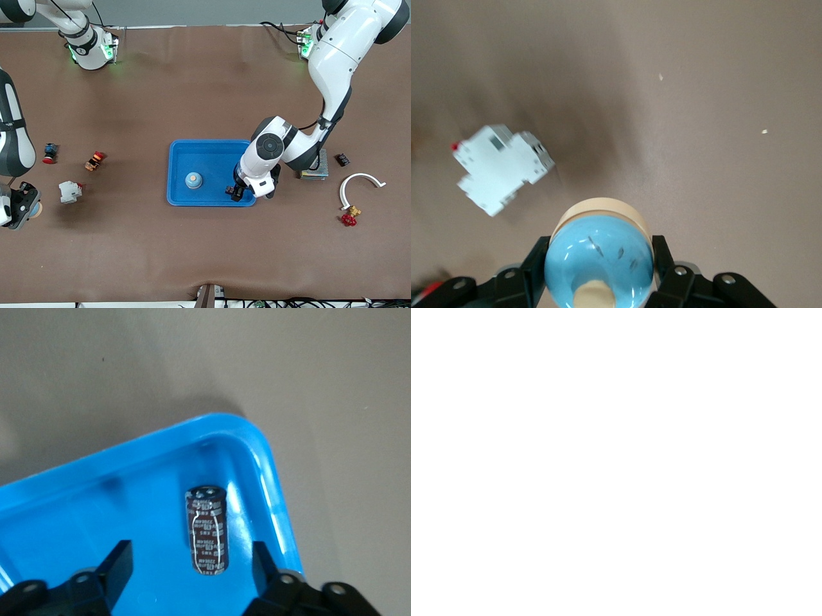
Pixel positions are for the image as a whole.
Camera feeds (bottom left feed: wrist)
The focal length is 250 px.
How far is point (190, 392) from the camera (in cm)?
17.4
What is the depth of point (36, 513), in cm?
18.5
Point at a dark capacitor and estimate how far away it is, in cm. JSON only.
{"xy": [207, 529], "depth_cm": 17.4}
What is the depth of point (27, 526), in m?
0.187
